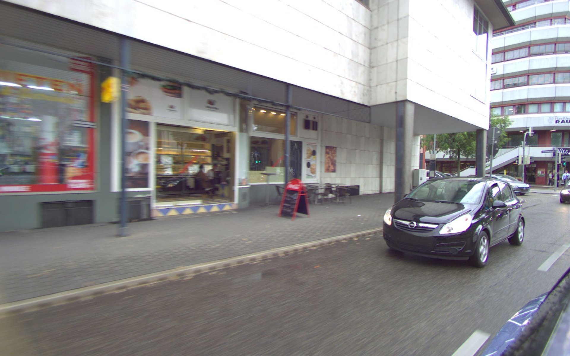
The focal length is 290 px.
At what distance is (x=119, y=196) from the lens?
23.5 feet

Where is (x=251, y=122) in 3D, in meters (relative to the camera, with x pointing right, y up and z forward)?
(-1.06, 1.81, 10.70)

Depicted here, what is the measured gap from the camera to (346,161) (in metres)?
14.7

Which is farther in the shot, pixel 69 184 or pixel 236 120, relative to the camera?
pixel 236 120

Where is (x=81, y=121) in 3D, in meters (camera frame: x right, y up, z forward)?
(-4.47, 1.15, 6.60)

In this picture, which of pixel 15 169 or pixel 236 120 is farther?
pixel 236 120

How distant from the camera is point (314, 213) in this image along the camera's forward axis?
919 cm

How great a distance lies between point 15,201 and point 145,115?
3161 millimetres

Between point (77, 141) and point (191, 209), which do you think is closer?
point (77, 141)

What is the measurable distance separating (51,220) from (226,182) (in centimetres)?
485

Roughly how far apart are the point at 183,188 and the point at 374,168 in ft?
33.5

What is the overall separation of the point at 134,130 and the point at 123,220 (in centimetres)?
218

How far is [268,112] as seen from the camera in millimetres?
11975

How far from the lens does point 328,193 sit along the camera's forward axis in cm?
1130

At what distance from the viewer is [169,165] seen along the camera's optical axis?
40.3 feet

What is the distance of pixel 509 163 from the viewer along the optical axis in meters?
39.0

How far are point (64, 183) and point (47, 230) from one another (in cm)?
103

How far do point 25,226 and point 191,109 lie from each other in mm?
4556

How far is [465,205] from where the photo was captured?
5120 mm

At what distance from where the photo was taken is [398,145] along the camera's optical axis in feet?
34.8

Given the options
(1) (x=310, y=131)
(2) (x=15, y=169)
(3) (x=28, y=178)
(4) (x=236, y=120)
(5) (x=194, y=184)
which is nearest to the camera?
(2) (x=15, y=169)

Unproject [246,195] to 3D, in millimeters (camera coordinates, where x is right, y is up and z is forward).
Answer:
(-1137, -657, 9776)

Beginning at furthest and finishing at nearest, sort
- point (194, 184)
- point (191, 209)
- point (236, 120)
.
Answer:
point (194, 184) → point (236, 120) → point (191, 209)
